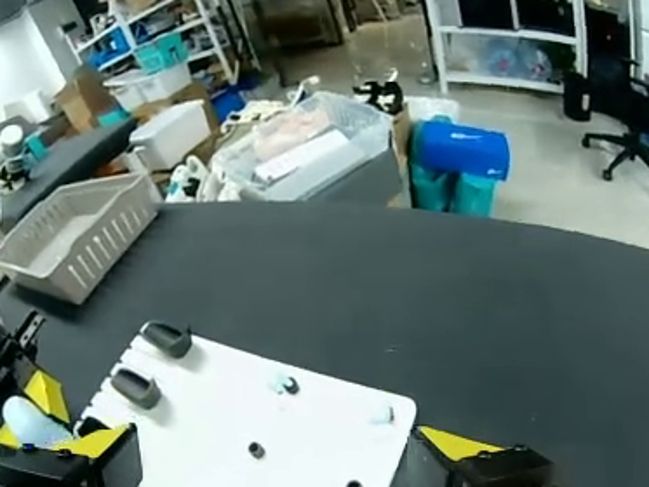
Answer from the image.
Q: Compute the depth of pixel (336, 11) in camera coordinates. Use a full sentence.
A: In camera coordinates, pixel (336, 11) has a depth of 442 centimetres.
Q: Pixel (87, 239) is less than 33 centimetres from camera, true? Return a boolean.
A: false
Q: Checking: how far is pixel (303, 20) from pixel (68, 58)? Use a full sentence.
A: From pixel (303, 20) to pixel (68, 58) it is 329 centimetres.
